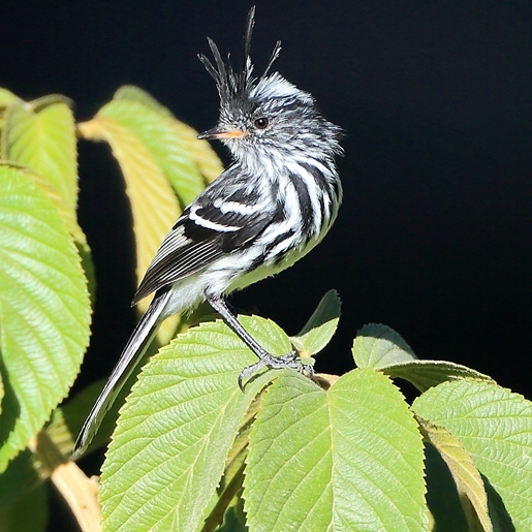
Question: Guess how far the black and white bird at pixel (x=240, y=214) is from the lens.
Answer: 17.2 inches

